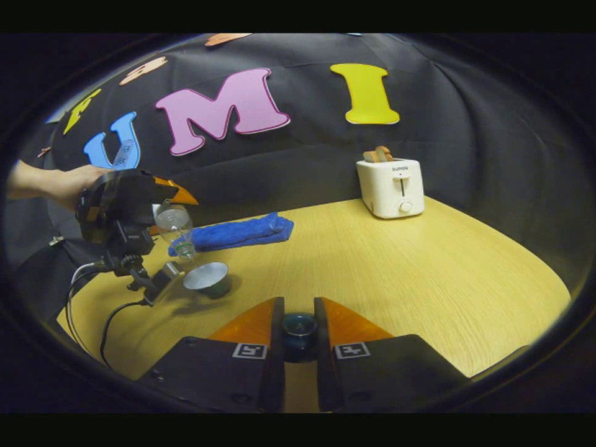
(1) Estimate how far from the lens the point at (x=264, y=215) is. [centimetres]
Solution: approx. 64.3cm
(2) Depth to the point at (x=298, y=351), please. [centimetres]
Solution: approx. 9.1cm
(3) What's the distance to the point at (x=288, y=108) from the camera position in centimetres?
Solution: approx. 45.6cm
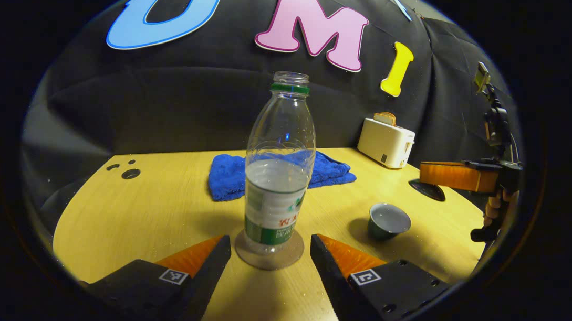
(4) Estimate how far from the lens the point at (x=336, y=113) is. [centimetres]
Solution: approx. 54.2cm
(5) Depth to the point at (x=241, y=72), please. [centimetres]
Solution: approx. 34.5cm
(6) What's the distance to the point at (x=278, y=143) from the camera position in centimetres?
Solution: approx. 12.7cm
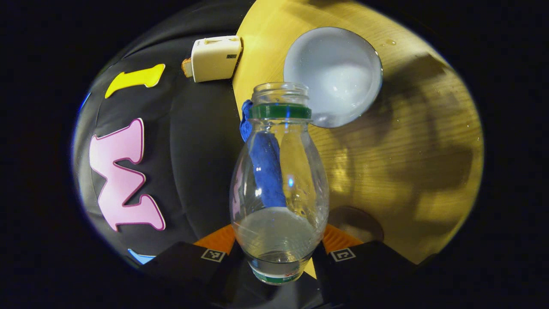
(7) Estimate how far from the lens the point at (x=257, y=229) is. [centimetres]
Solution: approx. 7.0cm
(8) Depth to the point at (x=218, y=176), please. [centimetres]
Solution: approx. 35.0cm
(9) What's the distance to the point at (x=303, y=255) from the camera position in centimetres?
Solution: approx. 7.0cm
